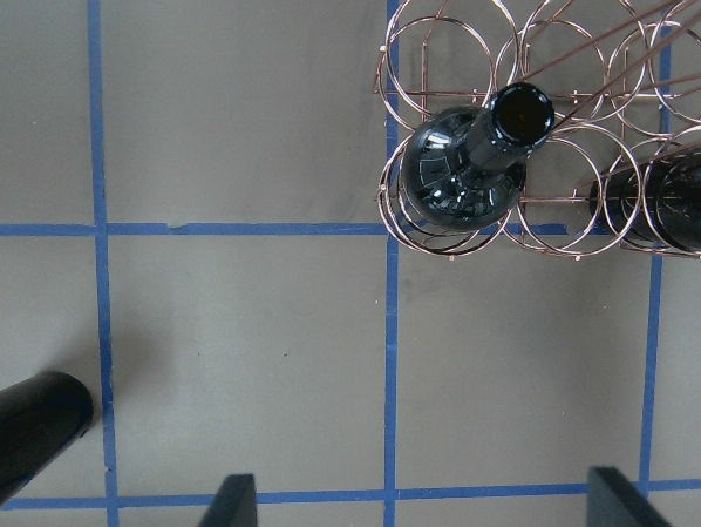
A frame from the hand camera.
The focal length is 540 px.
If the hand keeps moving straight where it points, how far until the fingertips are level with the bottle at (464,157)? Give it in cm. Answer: 11.9 centimetres
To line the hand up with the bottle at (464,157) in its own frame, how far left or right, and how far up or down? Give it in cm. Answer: right 3.1 centimetres; up 10.9 centimetres
